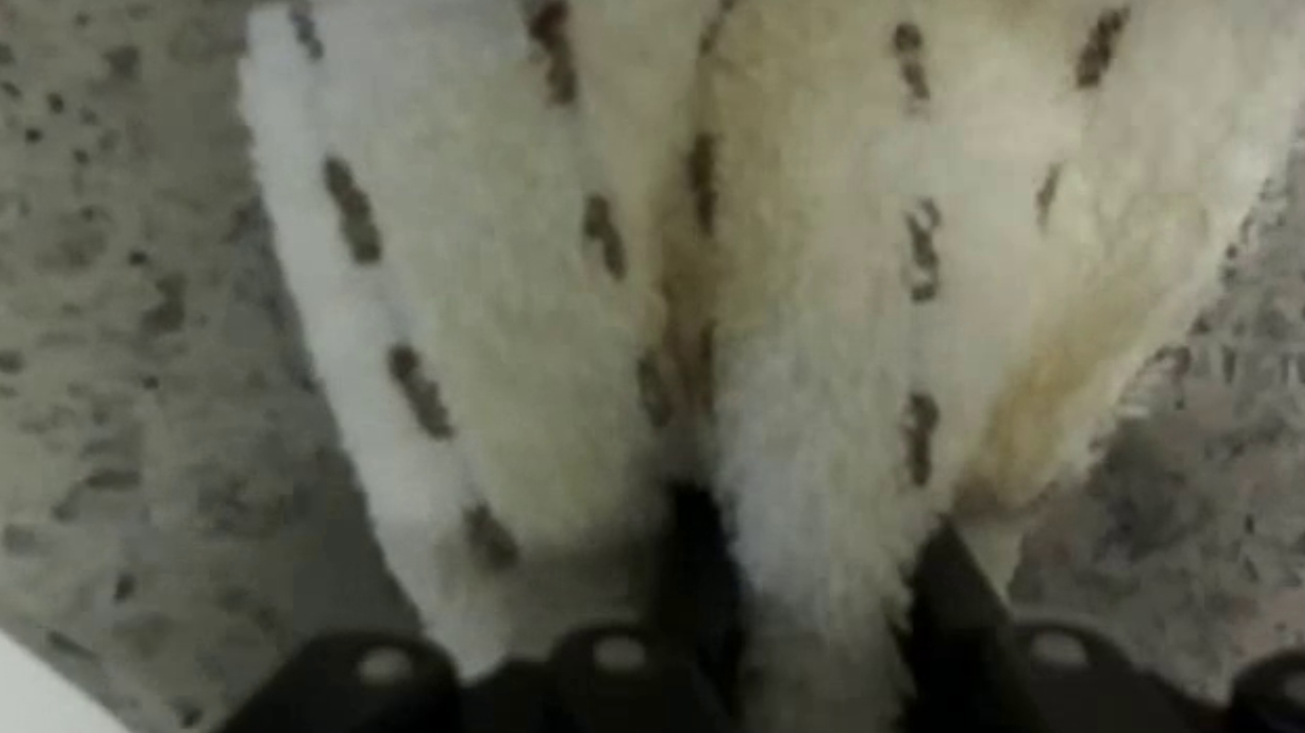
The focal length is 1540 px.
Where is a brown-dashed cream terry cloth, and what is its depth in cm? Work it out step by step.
Location: (778, 82)
Opposite edges: (285, 0), (1138, 372)
Size in pixels = √((1138 − 285)² + (372 − 0)²) = 931 px
Physical size ≈ 9.0 cm
Distance from the camera = focal length × physical size / size in pixels = 1540 × 9.0 / 931 = 14.9 cm
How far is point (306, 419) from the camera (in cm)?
16.9
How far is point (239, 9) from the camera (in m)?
0.167
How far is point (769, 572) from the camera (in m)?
0.142
